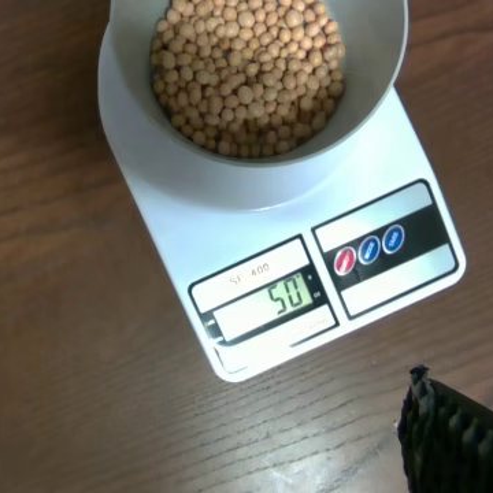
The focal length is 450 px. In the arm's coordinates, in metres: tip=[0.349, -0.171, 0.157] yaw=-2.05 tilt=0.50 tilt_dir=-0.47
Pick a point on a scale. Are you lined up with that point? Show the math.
Scale: pixel (307, 245)
Where the gripper would land: (197, 322)
Gap right in the image ≈ 0.058 m
Gap up in the image ≈ 0.042 m
Image right, in the arm's axes = (cos(yaw), sin(yaw)) = (cos(-2.05), sin(-2.05)) = (-0.461, -0.887)
Image up, in the arm's axes = (-sin(yaw), cos(yaw)) = (0.887, -0.461)
Move = gap right × image right + gap up × image up = 0.058 × (-0.461, -0.887) + 0.042 × (0.887, -0.461) = (0.011, -0.071) m
Target = tip + move = (0.349, -0.171) + (0.011, -0.071) = (0.360, -0.242) m
Length of the move = √(0.011² + (-0.071)²) = 0.072 m
Lined up (within 0.02 m)? 0.072 ≥ 0.02, so no
